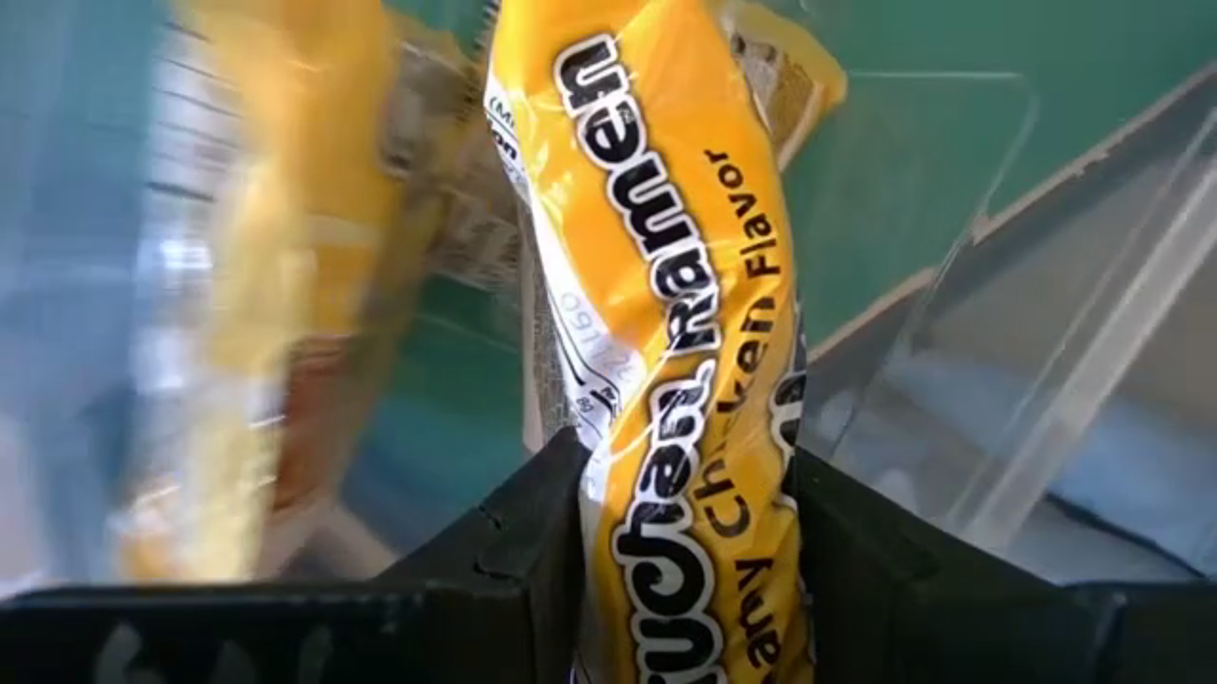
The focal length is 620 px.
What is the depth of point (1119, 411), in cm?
30.6
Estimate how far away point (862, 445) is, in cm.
30.4
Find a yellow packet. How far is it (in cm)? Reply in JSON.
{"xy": [664, 361], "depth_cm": 7.5}
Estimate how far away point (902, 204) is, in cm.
26.9
